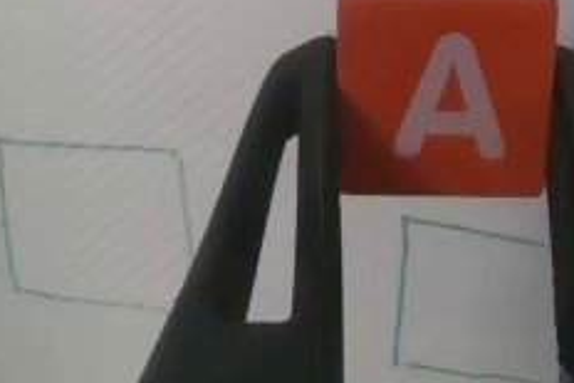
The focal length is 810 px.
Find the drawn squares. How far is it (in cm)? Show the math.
Position in the image: (473, 302)
Endpoints: (469, 377), (487, 229)
Size in the image = √((487 - 469)² + (377 - 229)²) = 149 px
True size ≈ 4.5 cm
Distance = focal length × true size / size in the image = 810 × 4.5 / 149 = 24.5 cm
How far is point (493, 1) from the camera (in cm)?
11.1
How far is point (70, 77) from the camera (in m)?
0.233
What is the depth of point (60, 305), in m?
0.244
